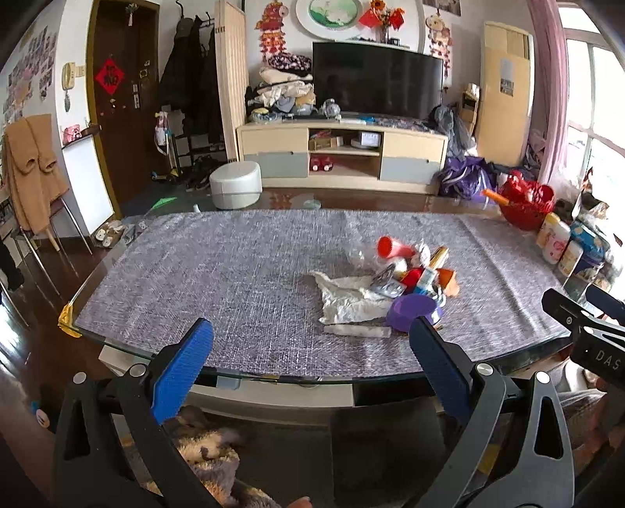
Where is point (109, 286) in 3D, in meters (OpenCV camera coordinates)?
(-0.404, 0.069, 0.348)

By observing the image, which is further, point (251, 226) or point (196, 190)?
point (196, 190)

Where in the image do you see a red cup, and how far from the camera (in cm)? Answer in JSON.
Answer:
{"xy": [391, 247], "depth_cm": 36.1}

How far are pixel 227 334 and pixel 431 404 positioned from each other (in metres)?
0.36

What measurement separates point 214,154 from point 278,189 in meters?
0.73

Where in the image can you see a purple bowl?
(414, 311)

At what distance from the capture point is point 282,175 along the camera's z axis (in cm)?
162.8

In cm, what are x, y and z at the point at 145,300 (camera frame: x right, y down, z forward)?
(-28.2, 8.2, 33.0)

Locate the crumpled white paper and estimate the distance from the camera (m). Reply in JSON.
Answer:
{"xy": [348, 297], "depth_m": 0.341}

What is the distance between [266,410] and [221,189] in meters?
1.15

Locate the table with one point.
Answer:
(156, 352)

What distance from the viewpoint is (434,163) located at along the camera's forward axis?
1.49m

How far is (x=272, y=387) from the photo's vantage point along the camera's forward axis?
1.240 feet

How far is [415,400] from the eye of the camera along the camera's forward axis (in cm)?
33.9

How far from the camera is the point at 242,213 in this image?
556mm

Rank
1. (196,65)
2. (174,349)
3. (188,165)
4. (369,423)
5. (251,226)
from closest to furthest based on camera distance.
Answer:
(174,349) < (369,423) < (251,226) < (196,65) < (188,165)

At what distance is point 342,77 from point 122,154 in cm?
195.6

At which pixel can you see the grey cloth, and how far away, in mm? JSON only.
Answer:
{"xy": [234, 266], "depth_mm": 405}

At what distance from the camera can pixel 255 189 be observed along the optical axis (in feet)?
4.50

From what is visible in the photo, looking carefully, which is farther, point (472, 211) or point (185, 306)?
point (472, 211)

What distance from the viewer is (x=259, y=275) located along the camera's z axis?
0.39 m

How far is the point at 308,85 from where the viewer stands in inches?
58.89
